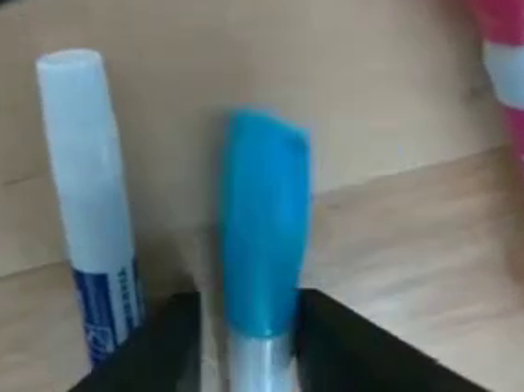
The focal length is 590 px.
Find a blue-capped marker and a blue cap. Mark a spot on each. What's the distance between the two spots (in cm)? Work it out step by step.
Blue-capped marker: pixel (269, 148), depth ≈ 8.7 cm
Blue cap: pixel (263, 212), depth ≈ 9.1 cm
Difference in the image plane ≈ 0.9 cm
Depth difference = 9.1 - 8.7 = 0.4 cm
Distance = √(difference in the image plane² + depth difference²) = √(0.9² + 0.4²) = 1.0 cm
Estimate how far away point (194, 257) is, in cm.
10.1
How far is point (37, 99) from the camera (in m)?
0.081
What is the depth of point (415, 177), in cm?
10.5
